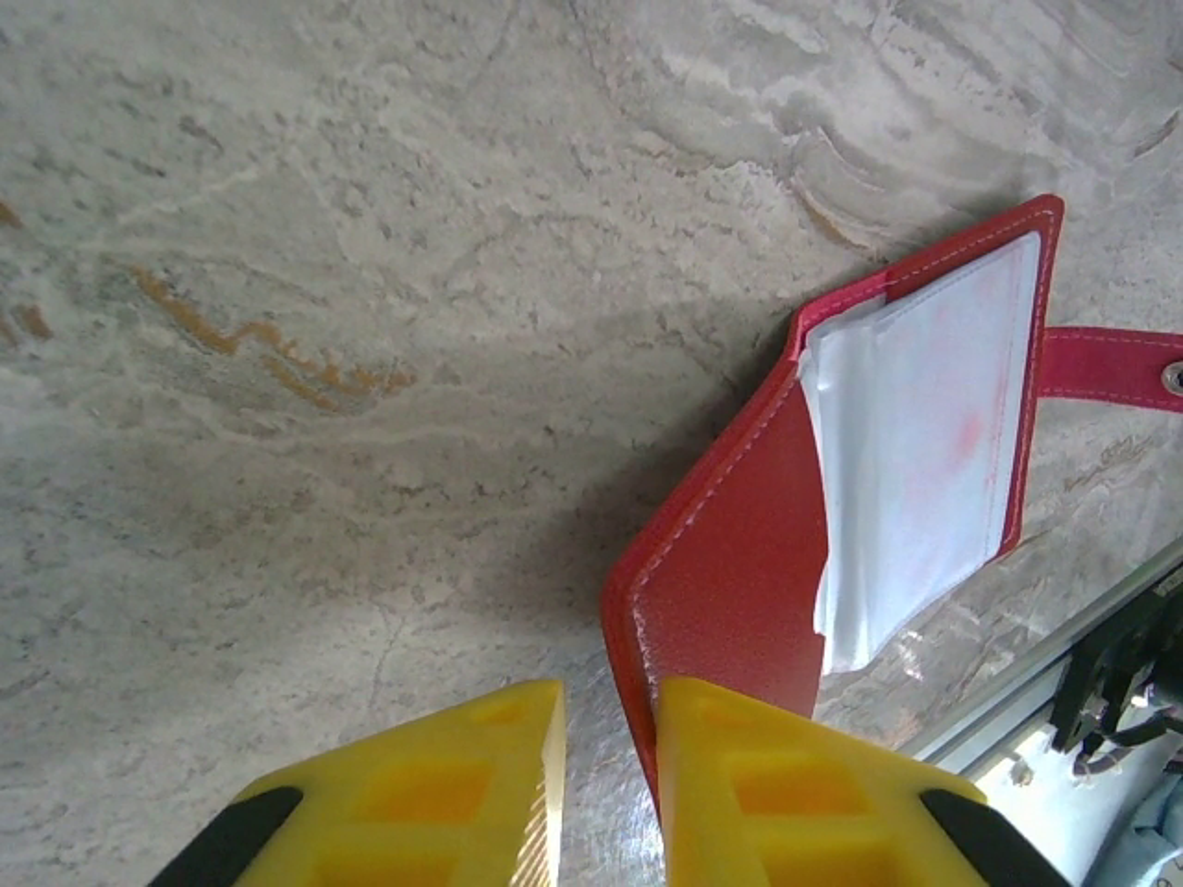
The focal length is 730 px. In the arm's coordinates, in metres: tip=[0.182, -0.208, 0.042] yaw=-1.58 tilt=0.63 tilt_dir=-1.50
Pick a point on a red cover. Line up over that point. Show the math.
Red cover: at (708, 595)
Spot straight below the gripper: (490, 596)
Offset right in the picture ≈ 0.034 m
Offset up in the picture ≈ -0.006 m
Picture right, in the arm's axes = (cos(yaw), sin(yaw)) = (cos(-1.58), sin(-1.58)) = (-0.009, -1.000)
Picture up, in the arm's axes = (-sin(yaw), cos(yaw)) = (1.000, -0.009)
Move = offset right × picture right + offset up × picture up = 0.034 × (-0.009, -1.000) + (-0.006) × (1.000, -0.009) = (-0.006, -0.034) m
Target = tip + move = (0.182, -0.208) + (-0.006, -0.034) = (0.176, -0.242) m
Distance to move = √((-0.006)² + (-0.034)²) = 0.035 m
Already lined up (within 0.02 m)? 0.035 ≥ 0.02, so no
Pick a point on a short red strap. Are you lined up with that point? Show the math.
Short red strap: at (1132, 368)
Spot straight below the gripper: (490, 596)
Offset right in the picture ≈ 0.170 m
Offset up in the picture ≈ 0.015 m
Picture right, in the arm's axes = (cos(yaw), sin(yaw)) = (cos(-1.58), sin(-1.58)) = (-0.009, -1.000)
Picture up, in the arm's axes = (-sin(yaw), cos(yaw)) = (1.000, -0.009)
Move = offset right × picture right + offset up × picture up = 0.170 × (-0.009, -1.000) + 0.015 × (1.000, -0.009) = (0.013, -0.170) m
Target = tip + move = (0.182, -0.208) + (0.013, -0.170) = (0.195, -0.378) m
Distance to move = √(0.013² + (-0.170)²) = 0.170 m
Lined up (within 0.02 m)? 0.170 ≥ 0.02, so no
